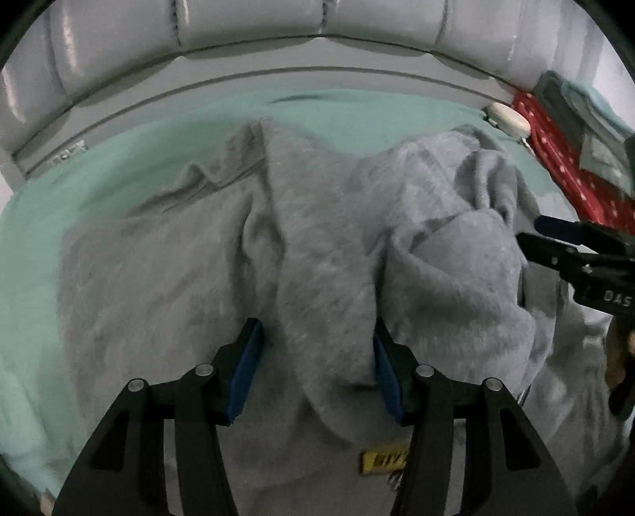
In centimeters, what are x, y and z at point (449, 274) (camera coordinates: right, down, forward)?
(6.4, 0.6, 10.4)

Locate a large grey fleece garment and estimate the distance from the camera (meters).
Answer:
(158,278), 0.135 meters

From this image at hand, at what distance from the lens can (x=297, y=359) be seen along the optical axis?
9.9 cm

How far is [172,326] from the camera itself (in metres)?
0.120

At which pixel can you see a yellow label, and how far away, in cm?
(385, 460), 9.0 cm

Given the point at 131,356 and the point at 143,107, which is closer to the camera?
the point at 131,356

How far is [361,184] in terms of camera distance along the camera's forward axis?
0.143 meters

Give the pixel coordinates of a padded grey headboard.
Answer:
[258, 24]

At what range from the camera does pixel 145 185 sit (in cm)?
17.6

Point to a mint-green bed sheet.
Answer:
(99,167)

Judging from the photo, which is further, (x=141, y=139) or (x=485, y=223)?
(x=141, y=139)

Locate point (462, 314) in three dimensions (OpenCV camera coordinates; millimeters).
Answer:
(66, 24, 93)

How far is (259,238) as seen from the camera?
0.455 ft

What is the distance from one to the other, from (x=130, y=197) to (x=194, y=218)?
0.086 meters

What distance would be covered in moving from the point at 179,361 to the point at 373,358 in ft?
0.332

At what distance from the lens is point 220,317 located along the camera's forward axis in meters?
0.124

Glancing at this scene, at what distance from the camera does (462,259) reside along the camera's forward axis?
0.106 meters

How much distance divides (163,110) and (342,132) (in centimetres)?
23.9

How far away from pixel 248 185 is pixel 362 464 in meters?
0.189

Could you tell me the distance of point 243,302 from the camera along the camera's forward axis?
0.129 m

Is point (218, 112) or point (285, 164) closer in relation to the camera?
point (285, 164)
